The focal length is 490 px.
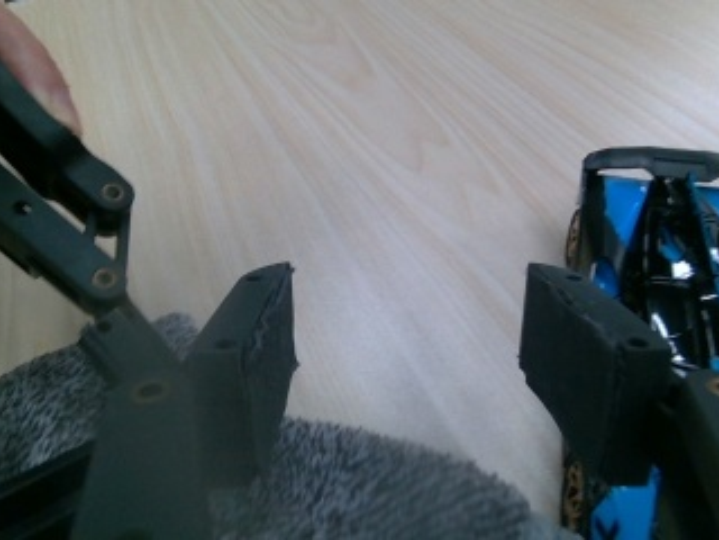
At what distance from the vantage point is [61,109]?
0.408 feet

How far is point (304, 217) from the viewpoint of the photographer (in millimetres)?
210

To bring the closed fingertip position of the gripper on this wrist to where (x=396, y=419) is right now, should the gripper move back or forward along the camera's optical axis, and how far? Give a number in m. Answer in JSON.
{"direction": "forward", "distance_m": 0.040}

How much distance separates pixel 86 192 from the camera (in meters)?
0.12

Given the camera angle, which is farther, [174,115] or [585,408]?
[174,115]

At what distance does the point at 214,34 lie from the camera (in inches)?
12.67

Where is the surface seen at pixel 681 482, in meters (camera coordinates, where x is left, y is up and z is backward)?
(-0.040, -0.026, -0.060)

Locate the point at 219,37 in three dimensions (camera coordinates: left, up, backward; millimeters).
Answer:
(92, 152, -320)

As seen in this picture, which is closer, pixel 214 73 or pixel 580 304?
pixel 580 304

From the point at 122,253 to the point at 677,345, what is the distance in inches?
5.72

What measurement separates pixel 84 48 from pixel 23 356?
9.47 inches

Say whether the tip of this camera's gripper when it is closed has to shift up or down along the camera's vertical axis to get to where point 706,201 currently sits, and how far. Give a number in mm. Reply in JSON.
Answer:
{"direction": "up", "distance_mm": 30}

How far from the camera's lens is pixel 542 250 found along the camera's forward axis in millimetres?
188

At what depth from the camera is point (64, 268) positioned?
0.364 ft

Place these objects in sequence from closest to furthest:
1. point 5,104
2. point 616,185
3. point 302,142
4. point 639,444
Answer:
1. point 639,444
2. point 5,104
3. point 616,185
4. point 302,142

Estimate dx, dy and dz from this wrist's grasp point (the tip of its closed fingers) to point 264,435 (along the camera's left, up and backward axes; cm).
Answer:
(2.4, -1.7, 4.2)

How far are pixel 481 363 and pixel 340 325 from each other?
5.0 centimetres

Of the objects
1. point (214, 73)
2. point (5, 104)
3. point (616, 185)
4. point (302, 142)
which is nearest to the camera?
point (5, 104)

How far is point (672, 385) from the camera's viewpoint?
65mm

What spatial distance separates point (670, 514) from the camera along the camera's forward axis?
0.203 feet

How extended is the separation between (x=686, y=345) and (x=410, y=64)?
0.22 meters

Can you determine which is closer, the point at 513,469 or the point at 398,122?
the point at 513,469

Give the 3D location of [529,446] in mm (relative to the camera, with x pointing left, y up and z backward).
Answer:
(-50, -52, -144)

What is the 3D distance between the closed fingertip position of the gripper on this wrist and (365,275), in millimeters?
76

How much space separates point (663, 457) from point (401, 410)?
0.10m

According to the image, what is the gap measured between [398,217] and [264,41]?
0.18 meters

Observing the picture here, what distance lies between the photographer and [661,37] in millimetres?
280
